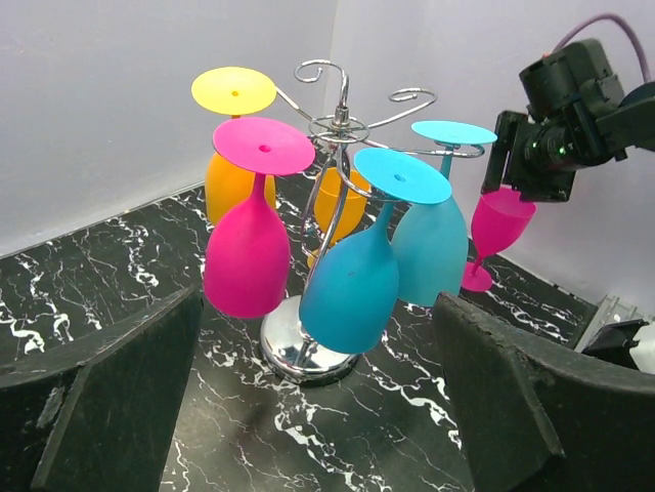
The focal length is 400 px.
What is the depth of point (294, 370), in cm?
51.6
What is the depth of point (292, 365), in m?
0.519
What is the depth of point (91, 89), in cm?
62.9
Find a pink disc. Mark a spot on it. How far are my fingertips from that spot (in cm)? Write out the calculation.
Where the fingertips would meet: at (315, 300), depth: about 14.9 cm
Pink disc: at (262, 146), depth: about 30.4 cm
Forward = object depth - fingertip depth = 30.4 - 14.9 = 15.5 cm
Right of the fingertips: about -4.2 cm
Down from the fingertips: about -9.7 cm
Straight-line distance = sqrt(forward^2 + right^2 + down^2) = sqrt(15.5^2 + (-4.2)^2 + (-9.7)^2) = 18.8 cm
